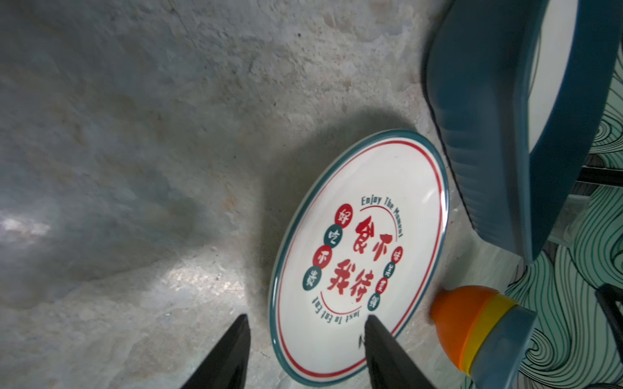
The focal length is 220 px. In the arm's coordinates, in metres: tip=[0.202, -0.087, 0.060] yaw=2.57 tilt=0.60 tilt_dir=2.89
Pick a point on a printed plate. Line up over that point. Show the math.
Printed plate: at (364, 242)
Spot straight below the gripper: (272, 285)
Error right in the picture ≈ 0.095 m
Error up in the picture ≈ -0.011 m (measured in the arm's xy plane; from this camera angle, the point appears above the landing spot)
Picture right, in the arm's axes = (cos(yaw), sin(yaw)) = (cos(2.57), sin(2.57)) = (-0.841, 0.541)
Picture up, in the arm's axes = (-sin(yaw), cos(yaw)) = (-0.541, -0.841)
Move = error right × picture right + error up × picture up = 0.095 × (-0.841, 0.541) + (-0.011) × (-0.541, -0.841) = (-0.074, 0.061) m
New position = tip + move = (0.202, -0.087) + (-0.074, 0.061) = (0.128, -0.026) m
Length of the move = √((-0.074)² + 0.061²) = 0.096 m
Lined up already (within 0.02 m)? 0.096 ≥ 0.02, so no
